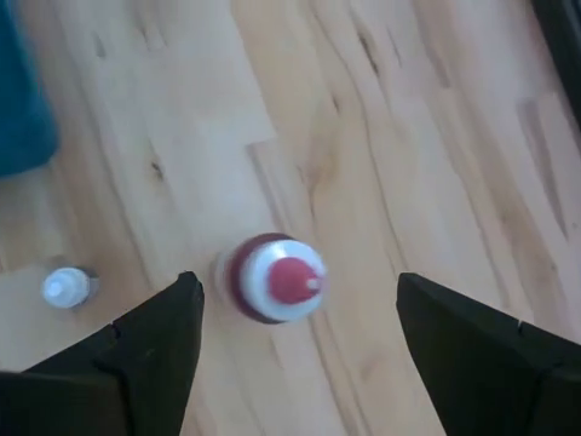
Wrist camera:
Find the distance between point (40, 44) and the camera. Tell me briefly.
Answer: About 20.7 cm from the camera.
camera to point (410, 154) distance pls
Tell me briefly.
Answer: Roughly 26.4 cm.
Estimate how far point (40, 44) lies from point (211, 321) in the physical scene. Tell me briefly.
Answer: roughly 18.0 cm
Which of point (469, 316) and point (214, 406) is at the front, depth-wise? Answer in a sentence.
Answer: That's point (469, 316).
